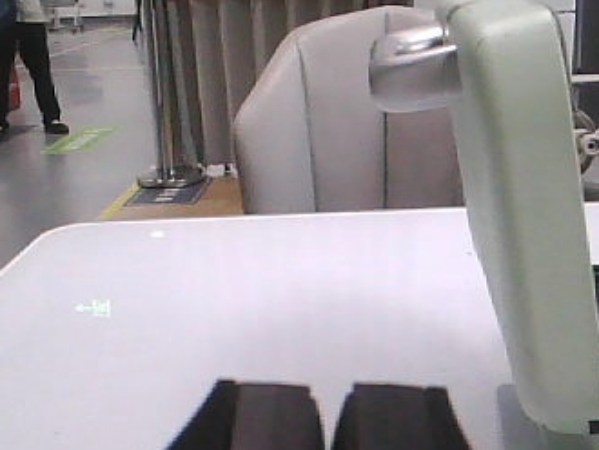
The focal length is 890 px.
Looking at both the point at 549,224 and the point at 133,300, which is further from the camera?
the point at 133,300

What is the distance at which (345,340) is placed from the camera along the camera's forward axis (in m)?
0.65

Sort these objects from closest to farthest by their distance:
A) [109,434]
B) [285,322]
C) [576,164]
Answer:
[576,164] < [109,434] < [285,322]

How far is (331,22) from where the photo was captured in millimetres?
1486

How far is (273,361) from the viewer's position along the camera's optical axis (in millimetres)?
618

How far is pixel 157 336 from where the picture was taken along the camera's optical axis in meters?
0.68

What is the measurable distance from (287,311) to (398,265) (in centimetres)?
13.1

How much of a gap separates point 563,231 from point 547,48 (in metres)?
0.06

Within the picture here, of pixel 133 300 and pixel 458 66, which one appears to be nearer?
pixel 458 66

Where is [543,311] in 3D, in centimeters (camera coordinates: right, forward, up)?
(9.0, 32.4, -3.2)

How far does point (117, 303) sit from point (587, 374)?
1.607 feet

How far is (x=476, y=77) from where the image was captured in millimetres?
315

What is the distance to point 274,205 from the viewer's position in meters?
1.46

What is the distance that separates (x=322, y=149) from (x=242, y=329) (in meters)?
0.85

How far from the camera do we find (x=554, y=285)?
1.052 feet

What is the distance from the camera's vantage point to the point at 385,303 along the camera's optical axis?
70.7cm

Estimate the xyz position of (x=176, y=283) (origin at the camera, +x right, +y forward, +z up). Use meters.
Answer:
(-0.107, 0.779, -0.052)

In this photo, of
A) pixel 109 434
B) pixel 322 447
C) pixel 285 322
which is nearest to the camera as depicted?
pixel 322 447

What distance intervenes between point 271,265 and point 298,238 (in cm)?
7.8

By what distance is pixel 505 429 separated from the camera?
0.51m

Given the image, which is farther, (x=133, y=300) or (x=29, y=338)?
(x=133, y=300)

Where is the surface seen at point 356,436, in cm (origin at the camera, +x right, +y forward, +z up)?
(0.6, 9.8, -2.3)
